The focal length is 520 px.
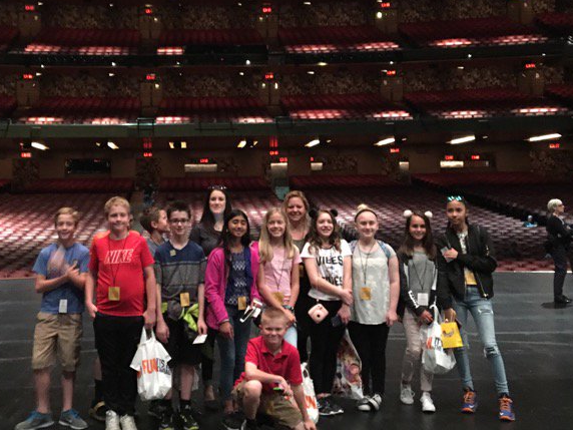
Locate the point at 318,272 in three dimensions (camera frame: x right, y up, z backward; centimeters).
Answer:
(23, -45, -432)

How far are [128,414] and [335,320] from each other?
1778mm

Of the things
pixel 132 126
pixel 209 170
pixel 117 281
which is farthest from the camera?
pixel 209 170

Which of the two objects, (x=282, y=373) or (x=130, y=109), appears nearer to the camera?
(x=282, y=373)

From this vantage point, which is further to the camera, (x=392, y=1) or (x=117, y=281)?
(x=392, y=1)

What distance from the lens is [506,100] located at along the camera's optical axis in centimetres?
2515

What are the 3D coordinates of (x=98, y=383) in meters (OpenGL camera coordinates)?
(-1.63, -1.44, -4.41)

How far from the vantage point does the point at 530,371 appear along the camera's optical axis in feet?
19.3

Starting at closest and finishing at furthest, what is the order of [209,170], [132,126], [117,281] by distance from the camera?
[117,281] < [132,126] < [209,170]

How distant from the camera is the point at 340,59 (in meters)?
24.2

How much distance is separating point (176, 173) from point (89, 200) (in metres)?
5.41

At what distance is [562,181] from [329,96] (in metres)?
11.2

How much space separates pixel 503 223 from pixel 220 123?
11.2m

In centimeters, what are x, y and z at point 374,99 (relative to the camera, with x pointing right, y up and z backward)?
(421, 576, -2591)

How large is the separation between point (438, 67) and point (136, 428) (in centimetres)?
2594

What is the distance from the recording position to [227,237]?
4091 millimetres

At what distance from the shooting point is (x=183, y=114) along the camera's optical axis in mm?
23174

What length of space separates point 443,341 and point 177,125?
18.8 meters

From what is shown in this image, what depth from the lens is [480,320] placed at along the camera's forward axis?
4.65 metres

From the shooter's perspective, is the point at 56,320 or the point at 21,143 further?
the point at 21,143

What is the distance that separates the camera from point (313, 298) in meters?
4.39

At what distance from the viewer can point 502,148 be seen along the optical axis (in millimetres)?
26982

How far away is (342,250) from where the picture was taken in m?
4.38
